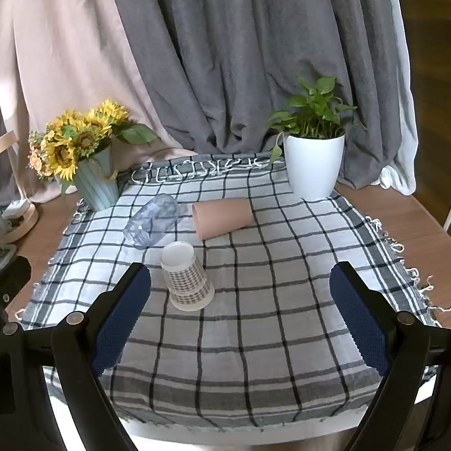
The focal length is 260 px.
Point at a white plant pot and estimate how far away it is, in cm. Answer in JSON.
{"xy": [313, 160], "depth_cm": 52.8}
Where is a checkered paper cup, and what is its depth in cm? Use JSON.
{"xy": [191, 290], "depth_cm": 35.1}
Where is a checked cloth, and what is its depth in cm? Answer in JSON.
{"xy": [269, 354], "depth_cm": 29.4}
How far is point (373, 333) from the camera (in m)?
0.07
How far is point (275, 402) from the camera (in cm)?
23.4
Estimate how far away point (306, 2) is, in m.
0.45
